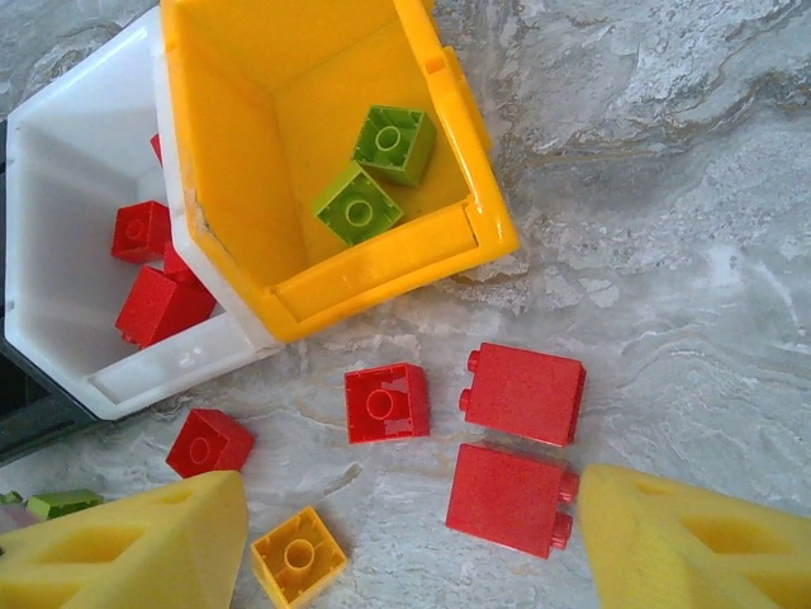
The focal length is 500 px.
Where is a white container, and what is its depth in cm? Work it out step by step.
Pixel: (80, 157)
Endpoints: (51, 84), (163, 397)
Apparent size = sqrt((163 - 51)^2 + (397 - 84)^2) = 332 px
Real size: about 18.5 cm
Depth = focal length * real size / apparent size = 500 * 18.5 / 332 = 27.9 cm
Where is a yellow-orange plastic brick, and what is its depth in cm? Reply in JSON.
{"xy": [297, 558], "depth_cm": 22.4}
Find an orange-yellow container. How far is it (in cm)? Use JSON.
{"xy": [276, 81], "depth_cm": 30.1}
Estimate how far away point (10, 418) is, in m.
0.280
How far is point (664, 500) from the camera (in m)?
0.074
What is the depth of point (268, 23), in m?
0.264
